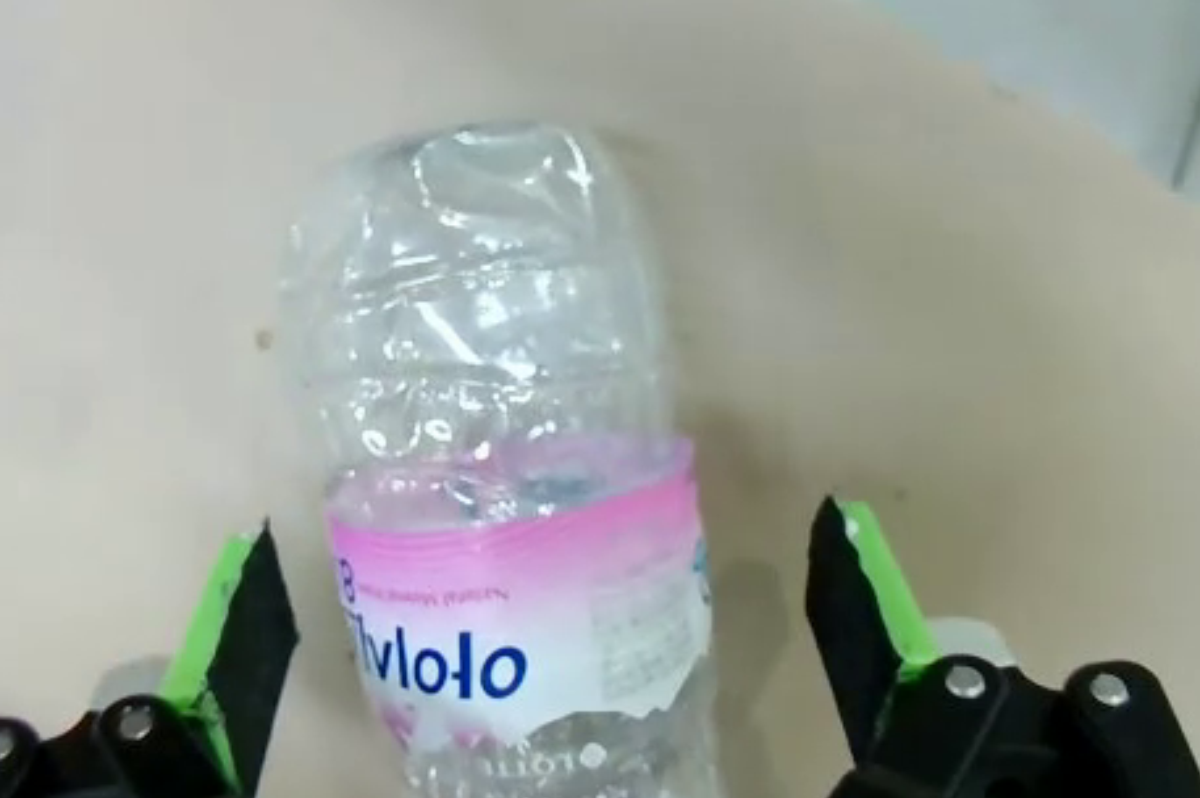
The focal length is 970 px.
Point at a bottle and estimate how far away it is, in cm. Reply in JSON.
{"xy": [473, 316], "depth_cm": 11.8}
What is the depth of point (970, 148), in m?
0.16
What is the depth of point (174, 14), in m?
0.17
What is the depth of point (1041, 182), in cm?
15.4
